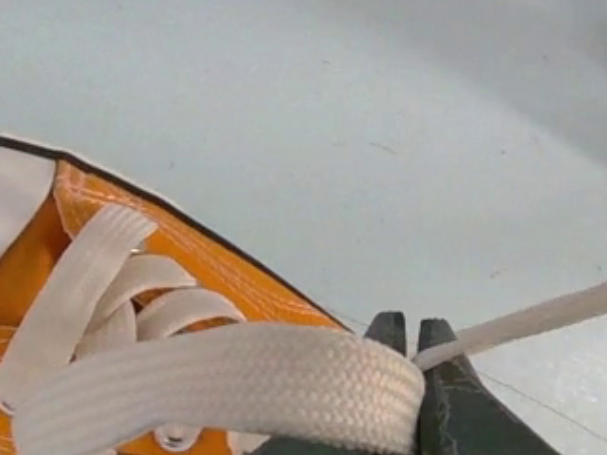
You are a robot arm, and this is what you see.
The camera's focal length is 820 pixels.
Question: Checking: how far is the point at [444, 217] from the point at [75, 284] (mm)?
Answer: 158 millimetres

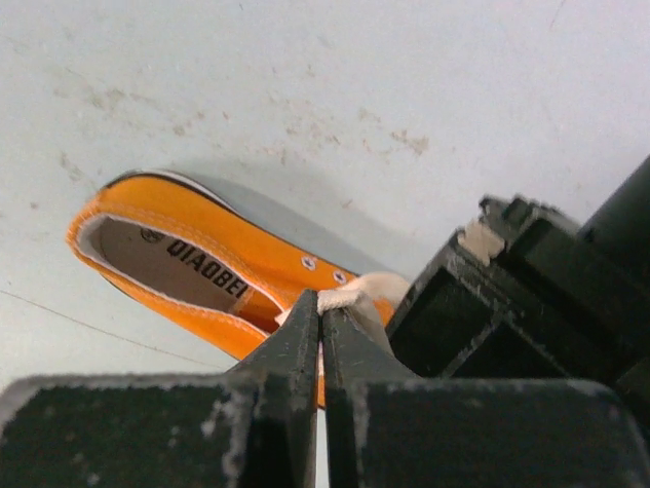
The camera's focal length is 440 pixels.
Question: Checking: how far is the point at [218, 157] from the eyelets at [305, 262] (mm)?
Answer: 76 millimetres

